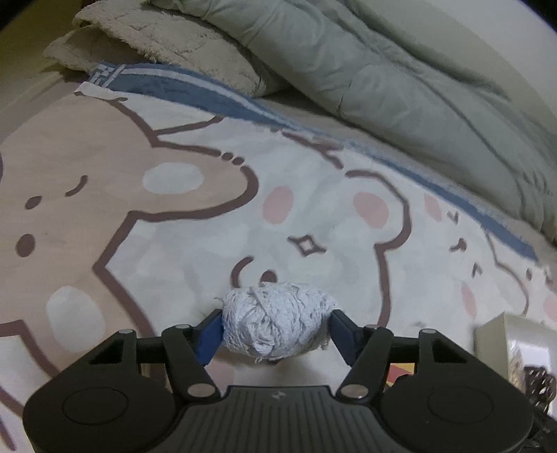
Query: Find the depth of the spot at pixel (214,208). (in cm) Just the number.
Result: 24.0
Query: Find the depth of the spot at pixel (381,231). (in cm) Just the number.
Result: 26.7
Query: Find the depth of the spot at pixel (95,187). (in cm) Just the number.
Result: 21.3
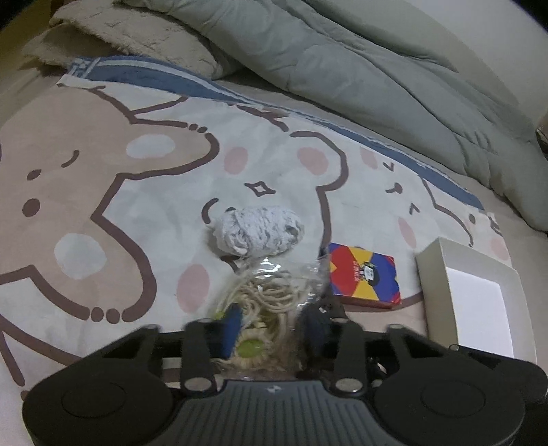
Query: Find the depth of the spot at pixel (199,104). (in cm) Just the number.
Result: 33.4
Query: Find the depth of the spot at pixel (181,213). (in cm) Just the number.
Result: 25.0
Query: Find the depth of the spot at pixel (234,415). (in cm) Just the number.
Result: 5.0
